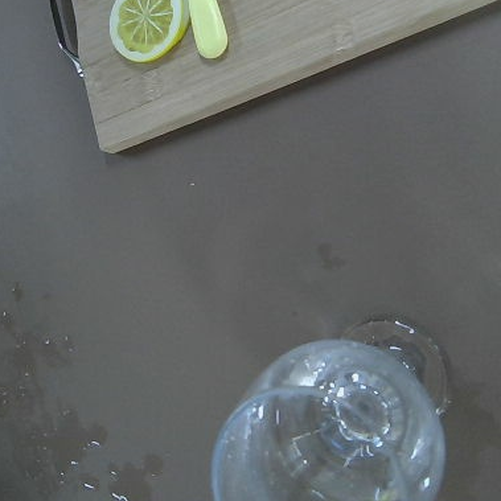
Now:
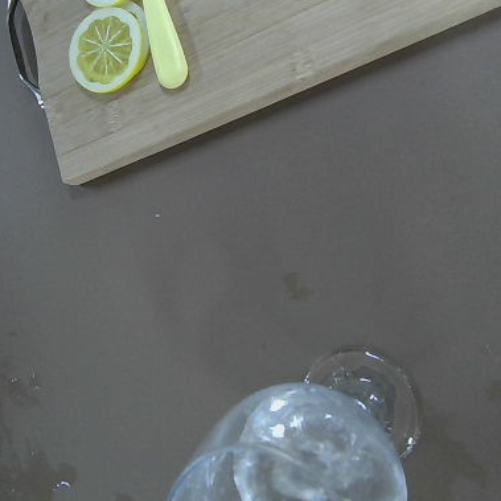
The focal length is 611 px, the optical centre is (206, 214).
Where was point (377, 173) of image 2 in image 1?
[414, 146]
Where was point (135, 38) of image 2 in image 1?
[176, 8]
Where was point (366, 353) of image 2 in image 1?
[397, 323]
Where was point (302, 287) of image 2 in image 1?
[334, 257]
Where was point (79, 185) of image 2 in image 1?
[116, 153]
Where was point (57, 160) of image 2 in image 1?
[95, 128]
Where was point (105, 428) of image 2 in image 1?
[135, 390]
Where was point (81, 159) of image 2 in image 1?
[118, 127]
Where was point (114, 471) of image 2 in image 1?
[144, 431]
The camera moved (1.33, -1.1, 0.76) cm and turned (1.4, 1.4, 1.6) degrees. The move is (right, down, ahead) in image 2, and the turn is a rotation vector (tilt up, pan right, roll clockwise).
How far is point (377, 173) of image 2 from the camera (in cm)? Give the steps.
Same point in image 1: (414, 146)
Lens distortion: small
Corrected for the turn = (414, 146) rotated by (-1.4, -1.4, -1.6) degrees = (395, 156)
Disparity in x = 395 - 377 = 18 px
Pixels from centre = 395 - 206 = 189 px
Depth = (focal length × move right - pixels from centre × move ahead) / disparity = (611 × 1.33 - 189 × 0.76) / 18 = (812.63 - 143.64) / 18 = 668.99 / 18 = 37.2 cm
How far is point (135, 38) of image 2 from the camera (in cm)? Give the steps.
Same point in image 1: (176, 8)
Lens distortion: small
Corrected for the turn = (176, 8) rotated by (-1.4, -1.4, -1.6) degrees = (156, 25)
Disparity in x = 156 - 135 = 21 px
Pixels from centre = 156 - 206 = -50 px
Depth = (focal length × move right - pixels from centre × move ahead) / disparity = (611 × 1.33 - (-50) × 0.76) / 21 = (812.63 - (-38)) / 21 = 850.63 / 21 = 40.5 cm
